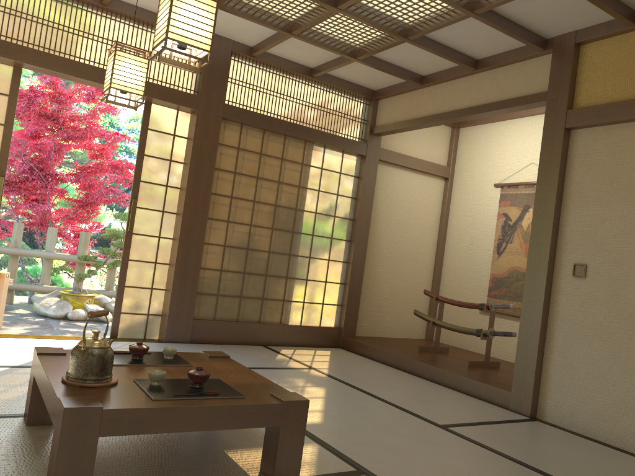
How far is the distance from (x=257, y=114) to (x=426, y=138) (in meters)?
2.40

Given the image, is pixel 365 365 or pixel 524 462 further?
pixel 365 365

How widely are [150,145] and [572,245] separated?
3.78 meters

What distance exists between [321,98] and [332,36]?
121 centimetres

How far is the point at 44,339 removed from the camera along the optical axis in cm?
455

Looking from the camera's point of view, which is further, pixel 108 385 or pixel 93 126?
pixel 93 126

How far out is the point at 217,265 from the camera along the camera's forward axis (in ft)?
18.1

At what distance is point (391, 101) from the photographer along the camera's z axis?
620cm

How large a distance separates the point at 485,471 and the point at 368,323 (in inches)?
147

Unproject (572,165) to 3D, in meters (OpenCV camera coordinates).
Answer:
(1.95, -0.55, 4.22)

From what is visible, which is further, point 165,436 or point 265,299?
point 265,299

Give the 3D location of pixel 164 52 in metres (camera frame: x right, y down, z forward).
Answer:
(-0.74, -0.90, 2.67)

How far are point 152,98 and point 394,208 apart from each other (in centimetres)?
309

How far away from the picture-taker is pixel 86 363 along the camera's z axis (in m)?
2.20

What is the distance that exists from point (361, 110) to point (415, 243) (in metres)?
1.79

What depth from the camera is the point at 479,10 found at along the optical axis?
3.97 meters

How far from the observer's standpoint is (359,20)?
4383 millimetres

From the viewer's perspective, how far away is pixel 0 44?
4368 mm

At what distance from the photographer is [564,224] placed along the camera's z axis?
421 centimetres

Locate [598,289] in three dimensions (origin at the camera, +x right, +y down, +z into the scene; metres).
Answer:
(2.00, 0.37, 3.92)

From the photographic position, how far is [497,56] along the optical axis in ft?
16.1

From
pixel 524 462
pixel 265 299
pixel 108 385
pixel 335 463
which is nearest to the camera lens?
pixel 108 385

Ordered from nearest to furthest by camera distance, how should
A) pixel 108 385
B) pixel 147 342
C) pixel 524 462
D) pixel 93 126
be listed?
1. pixel 108 385
2. pixel 524 462
3. pixel 147 342
4. pixel 93 126
